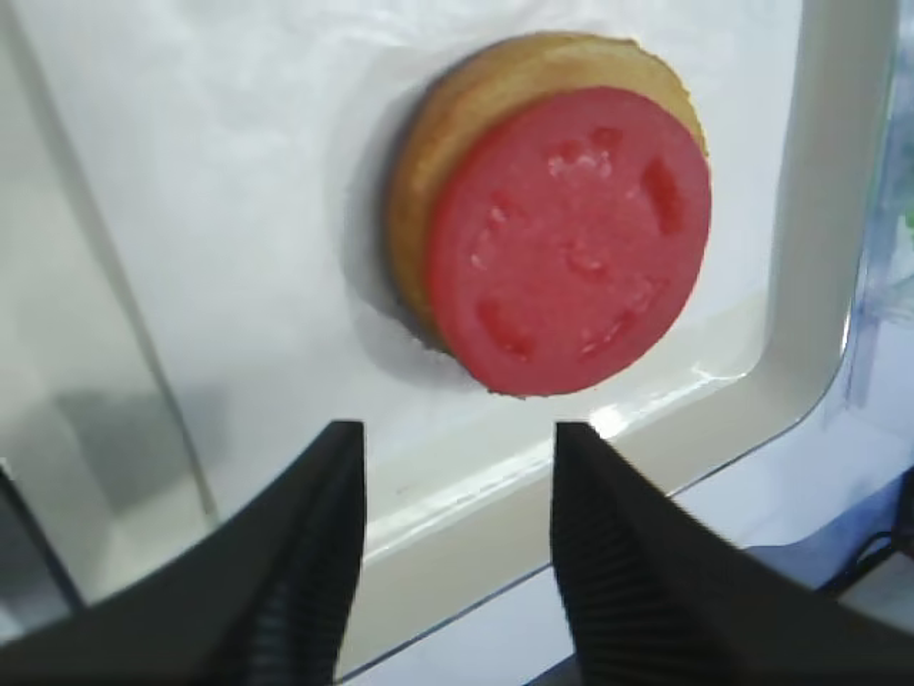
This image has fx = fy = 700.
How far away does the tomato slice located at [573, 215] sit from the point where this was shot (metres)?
0.170

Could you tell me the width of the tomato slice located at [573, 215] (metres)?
0.079

